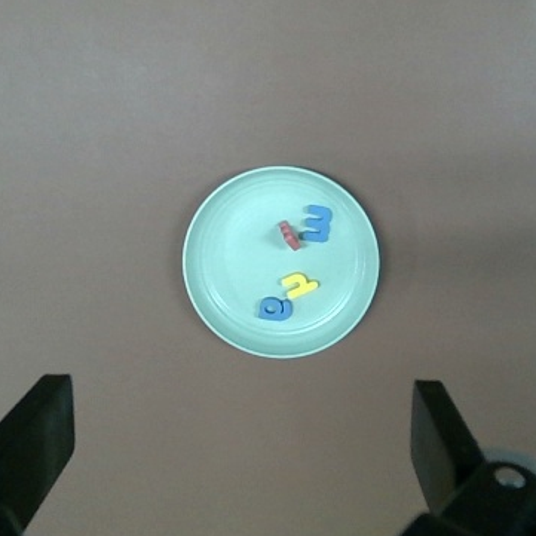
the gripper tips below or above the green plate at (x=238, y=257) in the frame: below
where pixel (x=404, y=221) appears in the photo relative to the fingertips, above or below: above
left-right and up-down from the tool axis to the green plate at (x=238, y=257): left: 35mm and down: 48mm
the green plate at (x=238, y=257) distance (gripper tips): 446mm
